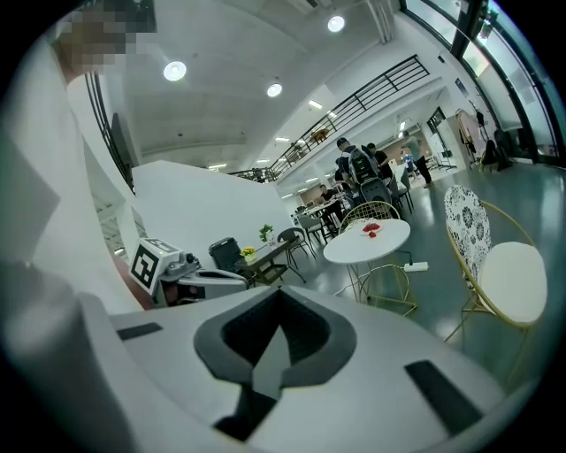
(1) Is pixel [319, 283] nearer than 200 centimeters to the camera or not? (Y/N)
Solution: Y
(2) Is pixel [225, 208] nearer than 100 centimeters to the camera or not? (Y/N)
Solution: N
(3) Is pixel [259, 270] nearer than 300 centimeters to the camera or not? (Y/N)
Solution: Y
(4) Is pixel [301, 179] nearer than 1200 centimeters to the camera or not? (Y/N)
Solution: Y
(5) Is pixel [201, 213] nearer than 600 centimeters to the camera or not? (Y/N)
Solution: Y
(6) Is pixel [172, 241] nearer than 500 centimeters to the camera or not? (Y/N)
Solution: Y
